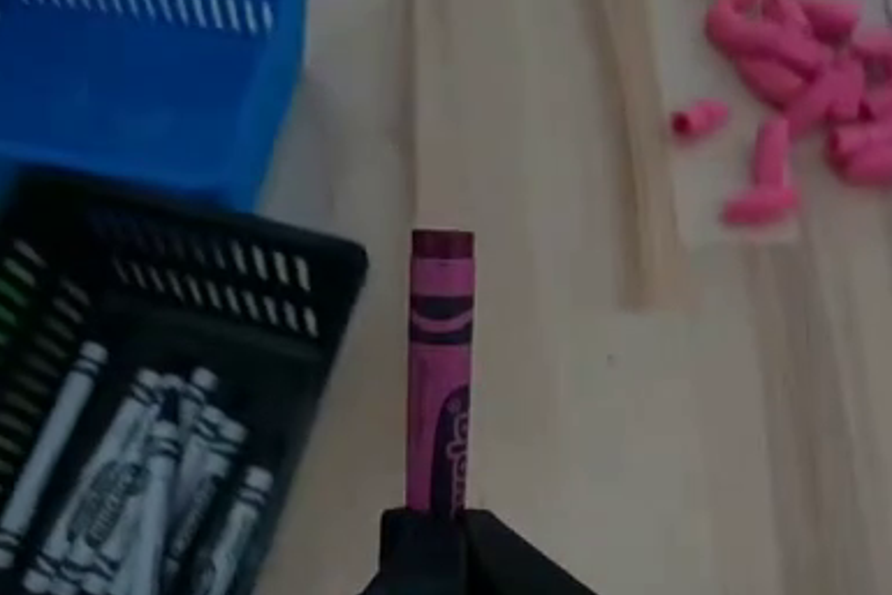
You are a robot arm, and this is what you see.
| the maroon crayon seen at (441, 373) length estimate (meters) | 0.04 |
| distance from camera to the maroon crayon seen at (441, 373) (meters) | 0.10 |
